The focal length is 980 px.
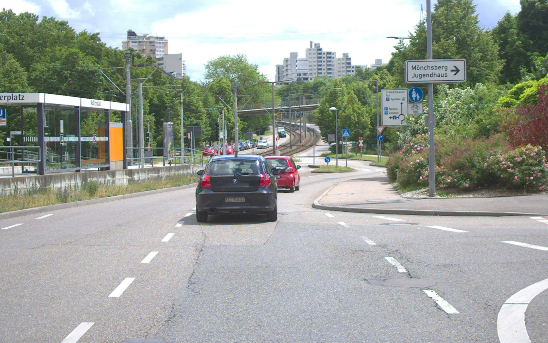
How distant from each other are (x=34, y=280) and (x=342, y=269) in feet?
13.0

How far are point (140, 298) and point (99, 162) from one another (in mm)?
26706

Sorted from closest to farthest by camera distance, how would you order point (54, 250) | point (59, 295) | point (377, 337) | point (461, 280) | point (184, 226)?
1. point (377, 337)
2. point (59, 295)
3. point (461, 280)
4. point (54, 250)
5. point (184, 226)

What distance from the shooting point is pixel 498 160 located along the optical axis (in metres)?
25.9

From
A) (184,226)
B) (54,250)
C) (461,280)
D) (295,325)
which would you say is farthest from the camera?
(184,226)

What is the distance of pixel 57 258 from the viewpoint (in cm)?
1394

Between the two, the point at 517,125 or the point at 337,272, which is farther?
the point at 517,125

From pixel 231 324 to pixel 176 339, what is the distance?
2.52 feet

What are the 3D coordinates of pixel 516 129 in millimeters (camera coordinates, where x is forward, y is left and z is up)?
(28712, -7166, 1138)

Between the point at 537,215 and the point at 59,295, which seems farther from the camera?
the point at 537,215

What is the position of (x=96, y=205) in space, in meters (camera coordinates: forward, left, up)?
(27.24, 4.90, -1.03)

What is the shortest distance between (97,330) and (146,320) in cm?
59

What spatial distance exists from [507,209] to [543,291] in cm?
1143

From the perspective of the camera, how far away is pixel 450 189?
92.4ft

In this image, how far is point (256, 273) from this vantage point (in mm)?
12533

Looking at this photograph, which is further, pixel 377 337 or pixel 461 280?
pixel 461 280

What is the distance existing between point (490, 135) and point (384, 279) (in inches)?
848

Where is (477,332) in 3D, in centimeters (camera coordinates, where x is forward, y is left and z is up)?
(852, -178, -142)

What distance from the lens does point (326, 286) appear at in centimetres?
1126

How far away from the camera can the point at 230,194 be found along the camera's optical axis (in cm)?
1952

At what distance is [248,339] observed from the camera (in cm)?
819

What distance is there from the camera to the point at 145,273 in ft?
40.6

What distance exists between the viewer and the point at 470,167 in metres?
26.8
